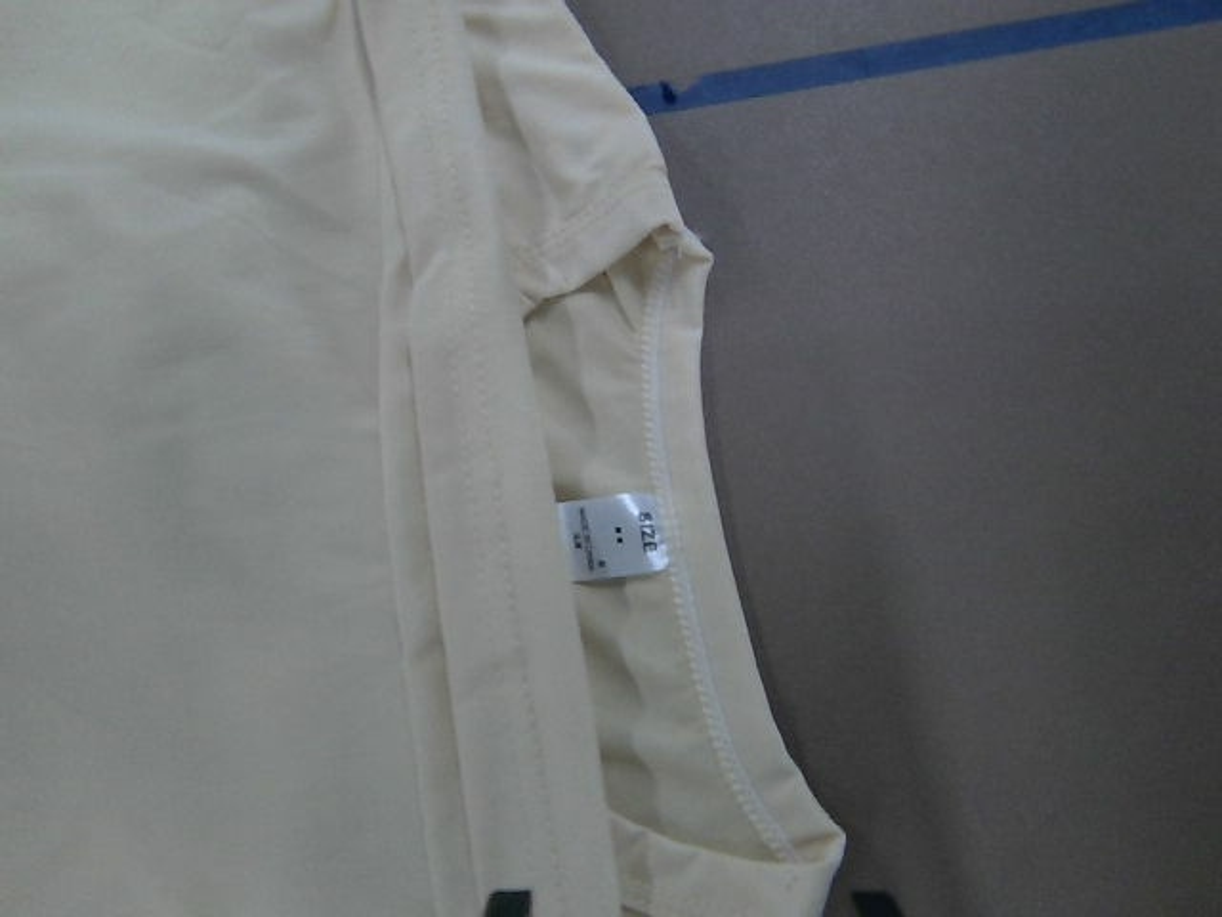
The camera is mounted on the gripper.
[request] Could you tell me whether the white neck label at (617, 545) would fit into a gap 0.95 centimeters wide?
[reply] nope
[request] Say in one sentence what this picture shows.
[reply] It shows a folded cream garment with a white tag in its neckline, lying on a brownish-grey surface marked with blue tape.
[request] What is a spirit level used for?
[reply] A spirit level is used to check whether a surface is perfectly horizontal or vertical.
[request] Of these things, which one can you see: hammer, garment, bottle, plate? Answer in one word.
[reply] Garment
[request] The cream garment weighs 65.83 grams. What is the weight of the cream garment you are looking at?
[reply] The cream garment weighs 65.83 grams.
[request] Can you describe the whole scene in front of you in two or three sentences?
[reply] A cream-coloured garment lies folded on a brownish-grey surface, with its neckline facing right and a small white tag inside the collar. A strip of blue tape runs across the surface near the top right. Two dark tips, probably my gripper's, just show at the bottom edge.
